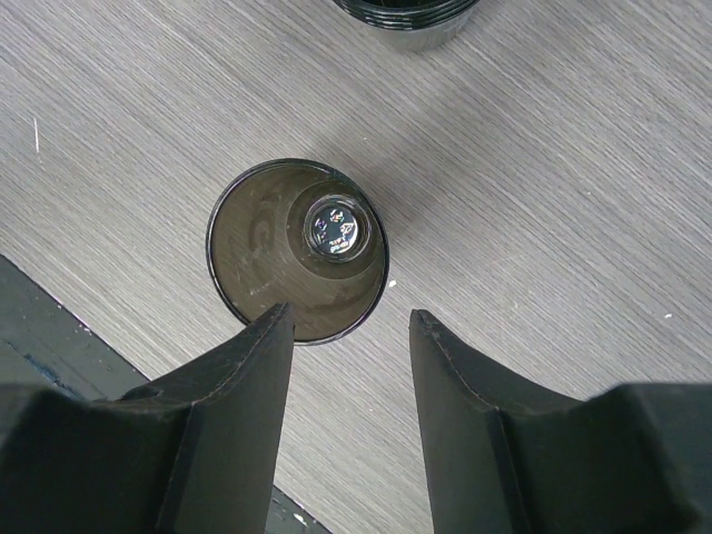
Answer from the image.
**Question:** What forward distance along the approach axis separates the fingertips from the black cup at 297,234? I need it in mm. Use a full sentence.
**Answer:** The black cup at 297,234 lies ahead of the gripper tips, along the gripper axis, by 121 mm.

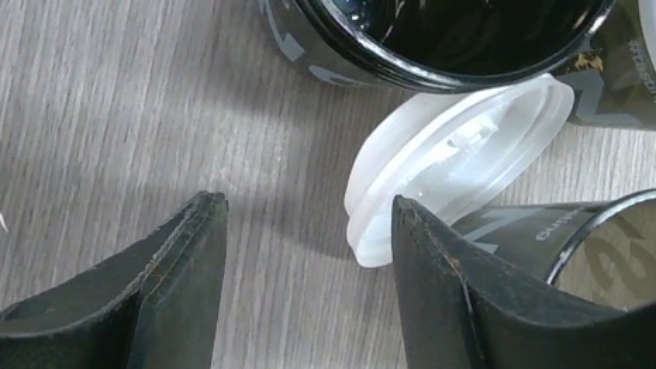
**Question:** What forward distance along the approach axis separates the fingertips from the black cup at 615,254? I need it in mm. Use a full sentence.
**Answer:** The black cup at 615,254 lies ahead of the gripper tips, along the gripper axis, by 15 mm.

